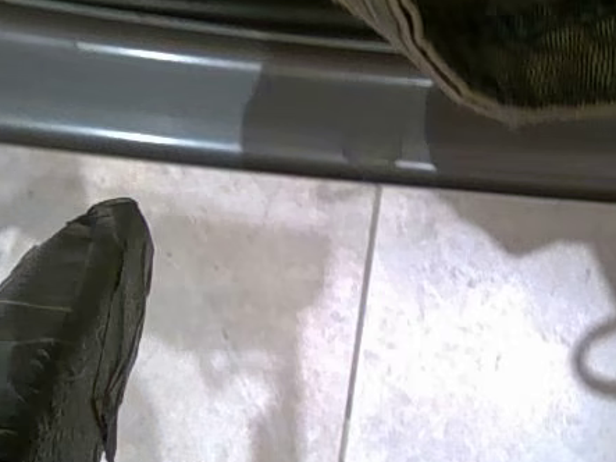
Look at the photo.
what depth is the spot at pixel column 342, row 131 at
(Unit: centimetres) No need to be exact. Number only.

26

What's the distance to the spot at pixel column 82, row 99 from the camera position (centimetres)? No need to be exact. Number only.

27

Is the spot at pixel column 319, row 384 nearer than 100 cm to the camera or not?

Yep.

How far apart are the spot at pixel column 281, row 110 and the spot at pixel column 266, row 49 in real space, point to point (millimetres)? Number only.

19

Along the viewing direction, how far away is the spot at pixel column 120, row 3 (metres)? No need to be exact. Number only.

0.24

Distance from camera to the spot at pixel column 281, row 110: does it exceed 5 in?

Yep.

